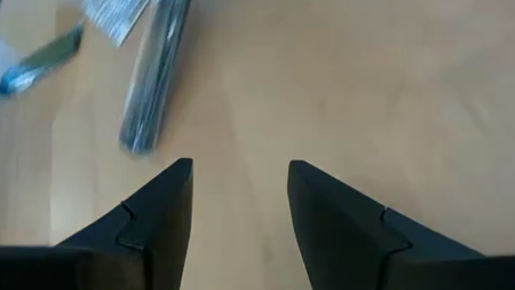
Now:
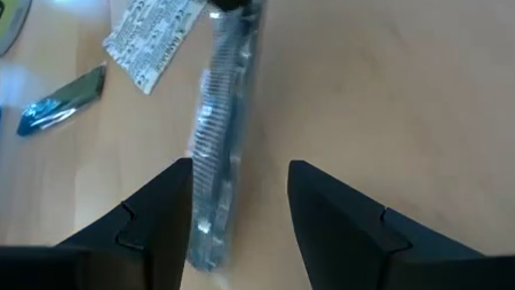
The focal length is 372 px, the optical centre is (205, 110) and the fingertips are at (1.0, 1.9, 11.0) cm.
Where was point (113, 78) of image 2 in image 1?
[89, 35]
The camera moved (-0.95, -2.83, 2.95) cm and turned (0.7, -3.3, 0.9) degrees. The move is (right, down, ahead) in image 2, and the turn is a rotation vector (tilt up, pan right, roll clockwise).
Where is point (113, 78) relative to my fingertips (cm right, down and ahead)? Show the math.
Match in image 1: (89, 35)
Lens distortion: small
Without the rotation = (89, 35) rotated by (-0.7, 3.3, -0.9) degrees = (111, 43)
Shift in y = 43 - 78 = -35 px
Pixels from centre = 43 - 110 = -67 px
Depth = (focal length × move down - pixels from centre × move ahead) / shift = (372 × (-2.83) - (-67) × 2.95) / (-35) = (-1052.76 - (-197.65)) / (-35) = -855.11 / (-35) = 24.4 cm
Right of the camera = (x - centre x) × depth / focal length = (113 - 205) × 24.4 / 372 = -6.0 cm
Down from the camera = (y - centre y) × depth / focal length = (78 - 110) × 24.4 / 372 = -2.1 cm
Offset = (right, down, depth) - fingertips = (-6.0, -2.1, 24.4) - (1.0, 1.9, 11.0) = (-7.0, -4.0, 13.4) cm
Would closing now pinch that exact spot? no
